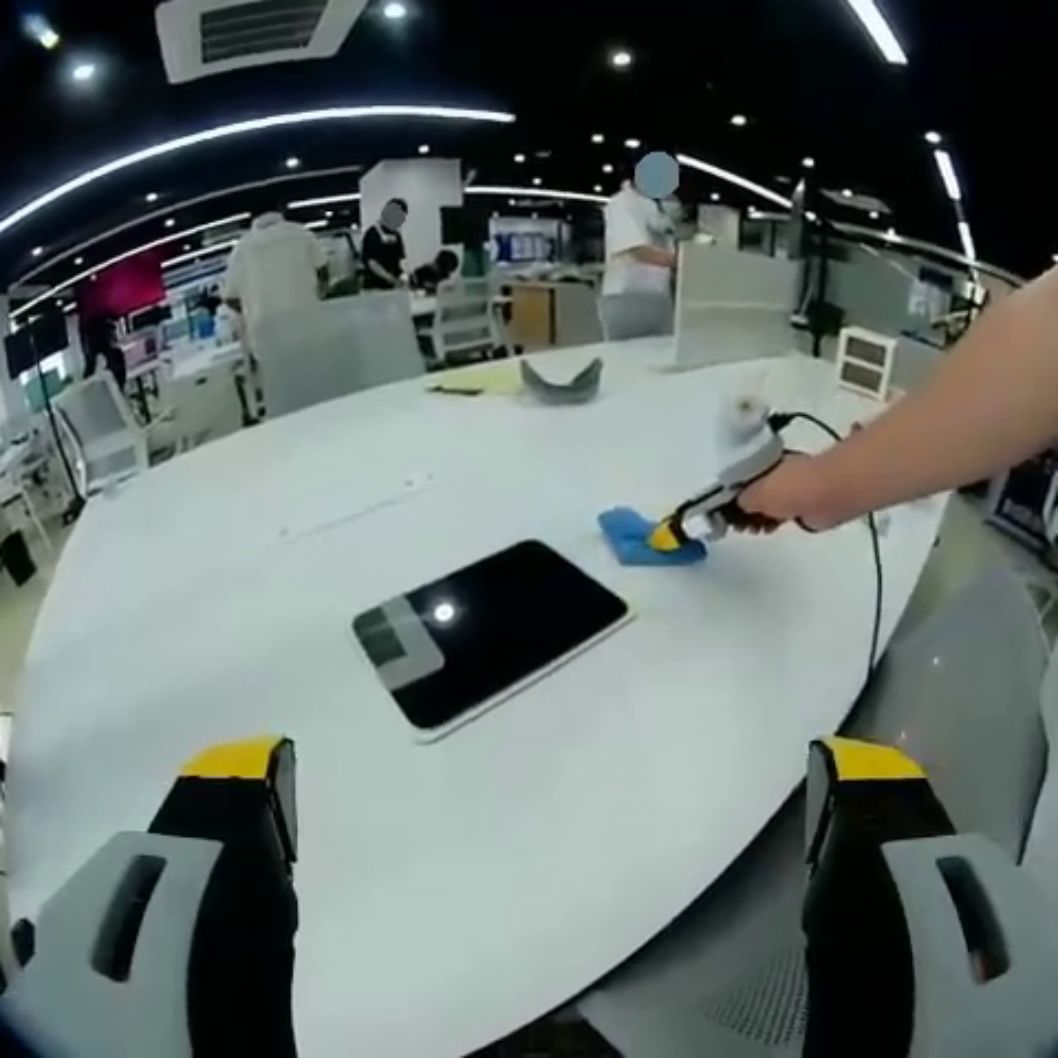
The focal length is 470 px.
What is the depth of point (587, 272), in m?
4.839
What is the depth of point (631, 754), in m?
0.319
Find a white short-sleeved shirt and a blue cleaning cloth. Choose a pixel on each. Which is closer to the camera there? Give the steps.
White short-sleeved shirt: at (638, 221), depth ≈ 141.4 cm
Blue cleaning cloth: at (629, 527), depth ≈ 52.3 cm
Compare the depths: 52.3 < 141.4
Closer to the camera: blue cleaning cloth
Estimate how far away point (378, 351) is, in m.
1.152
